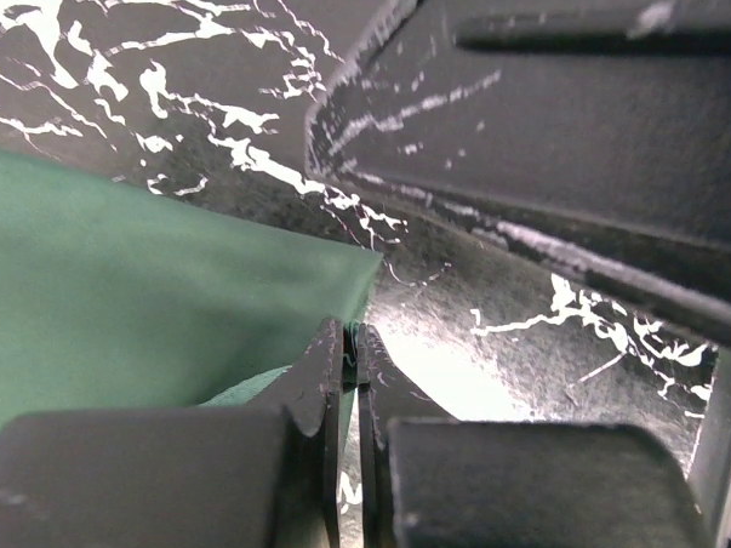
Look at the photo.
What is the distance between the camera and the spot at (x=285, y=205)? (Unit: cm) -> Its depth is about 19.8 cm.
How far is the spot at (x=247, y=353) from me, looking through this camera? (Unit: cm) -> The spot at (x=247, y=353) sits about 18.1 cm away.
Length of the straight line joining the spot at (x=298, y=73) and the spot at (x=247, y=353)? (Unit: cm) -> About 12.2 cm apart.
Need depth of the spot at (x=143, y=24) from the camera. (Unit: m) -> Looks like 0.197 m.
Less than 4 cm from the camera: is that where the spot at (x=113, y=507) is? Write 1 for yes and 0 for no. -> 1
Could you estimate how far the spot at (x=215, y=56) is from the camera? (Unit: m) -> Estimated at 0.200 m.
